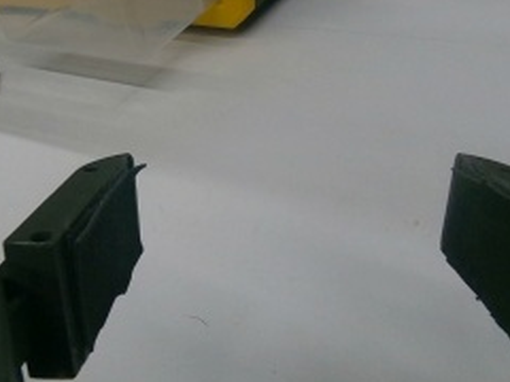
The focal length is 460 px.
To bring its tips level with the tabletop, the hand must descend 2.3 inches.
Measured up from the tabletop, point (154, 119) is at 0.0 inches.
